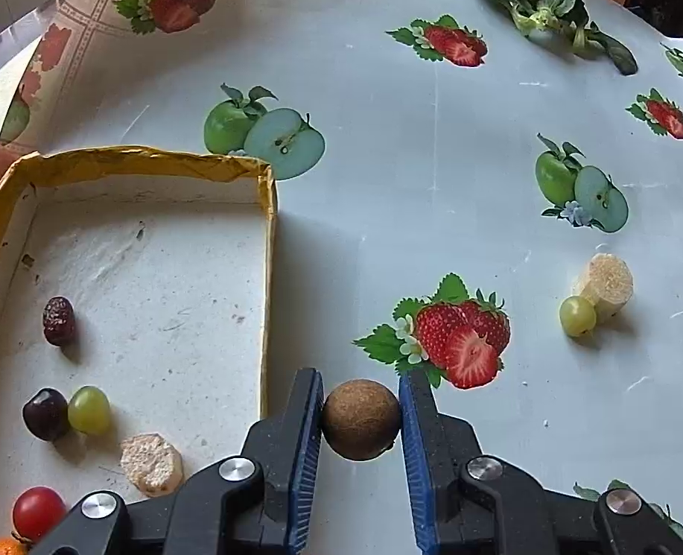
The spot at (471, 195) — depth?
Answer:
31.5 cm.
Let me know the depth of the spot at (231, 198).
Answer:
29.0 cm.
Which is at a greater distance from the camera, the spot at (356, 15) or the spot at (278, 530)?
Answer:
The spot at (356, 15).
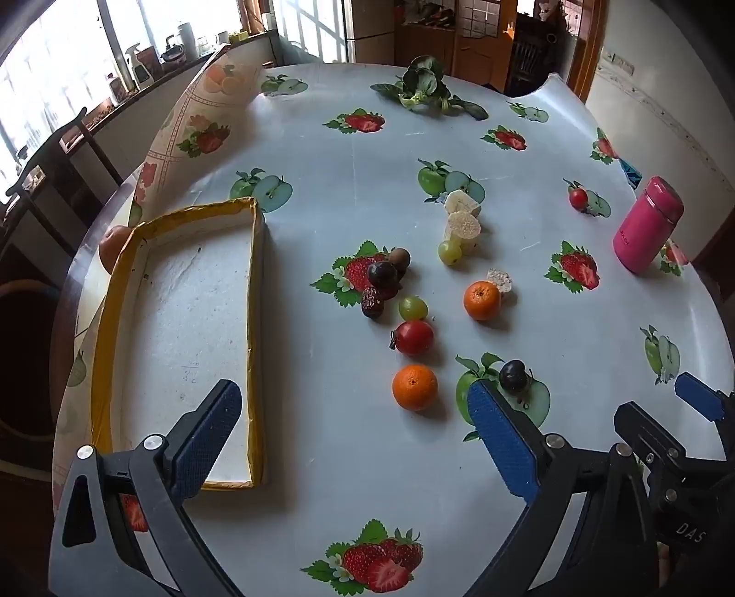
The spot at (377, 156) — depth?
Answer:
34.9 cm.
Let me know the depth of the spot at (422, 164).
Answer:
34.3 cm.
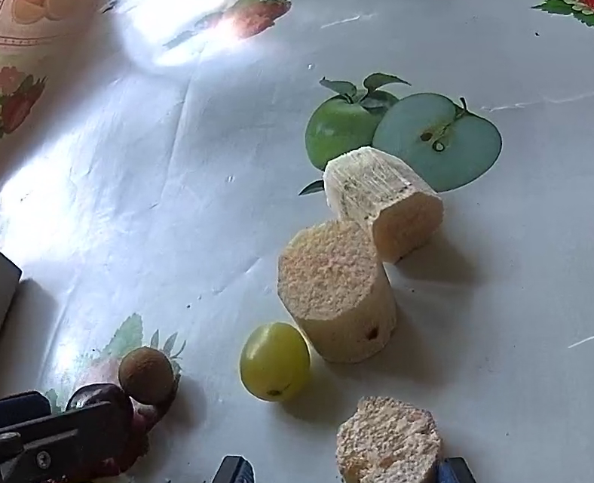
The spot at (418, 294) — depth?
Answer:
15.7 cm.
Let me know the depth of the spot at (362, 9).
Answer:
27.9 cm.
